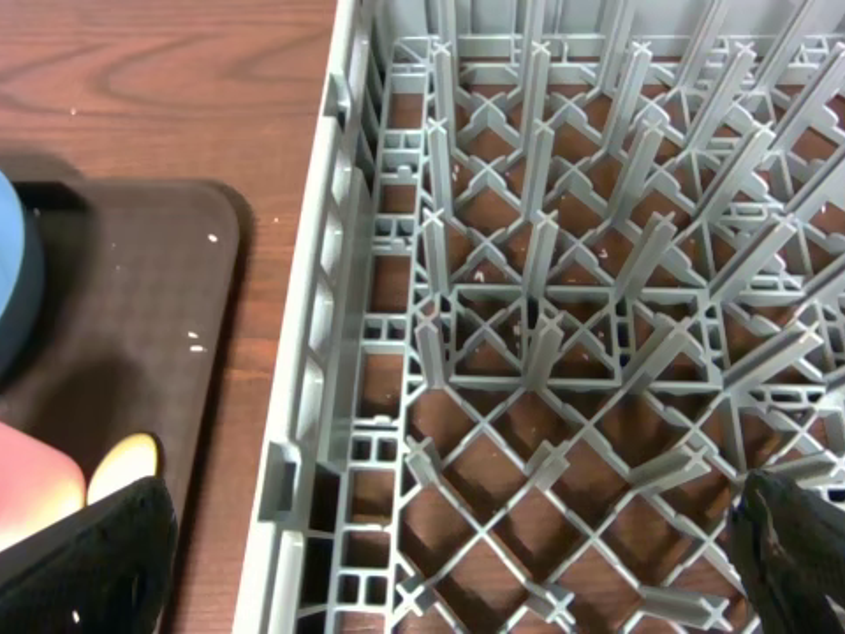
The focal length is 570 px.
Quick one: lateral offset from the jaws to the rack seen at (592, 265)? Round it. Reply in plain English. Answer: The arm's lateral step to align the jaws with the rack seen at (592, 265) is 8 centimetres to the right.
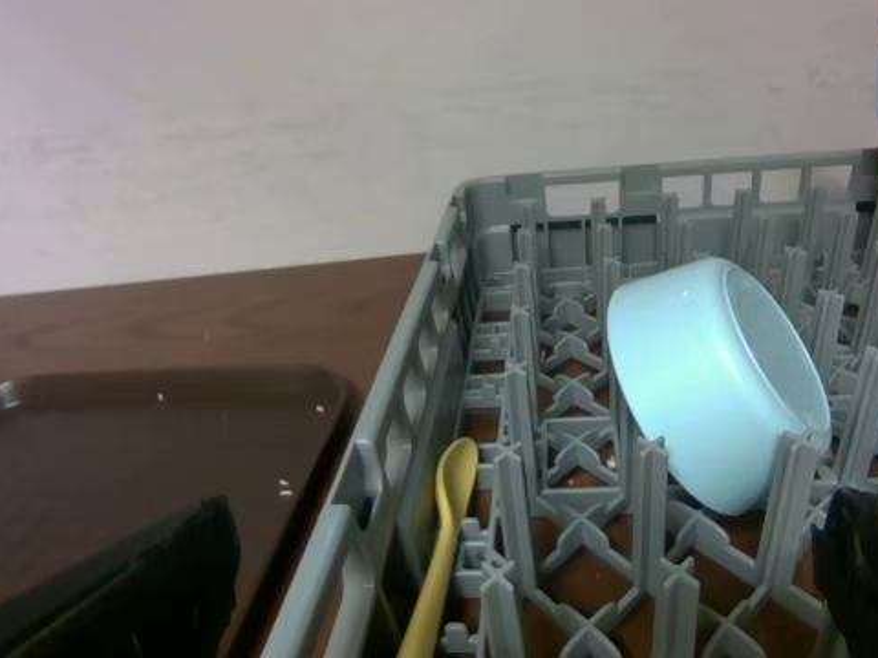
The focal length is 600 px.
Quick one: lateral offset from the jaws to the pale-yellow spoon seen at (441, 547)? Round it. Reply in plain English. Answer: The arm's lateral step to align the jaws with the pale-yellow spoon seen at (441, 547) is 3 centimetres to the left.
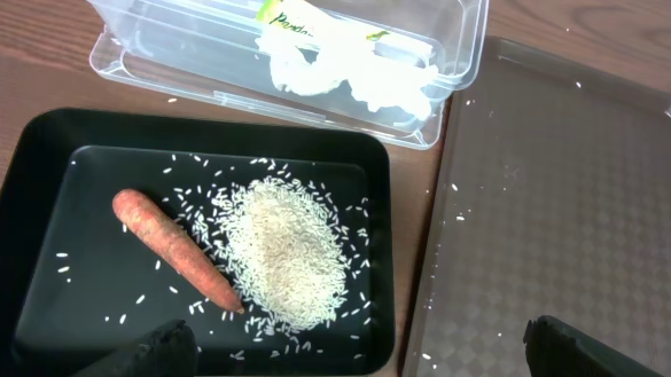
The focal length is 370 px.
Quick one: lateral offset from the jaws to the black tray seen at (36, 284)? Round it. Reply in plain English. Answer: The arm's lateral step to align the jaws with the black tray seen at (36, 284) is 23 centimetres to the left.
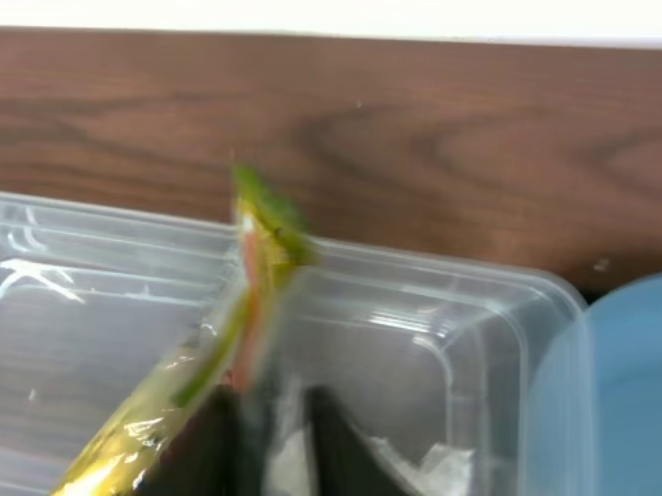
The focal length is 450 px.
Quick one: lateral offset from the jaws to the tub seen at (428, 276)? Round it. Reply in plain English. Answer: The arm's lateral step to align the jaws with the tub seen at (428, 276) is 10 centimetres to the right.
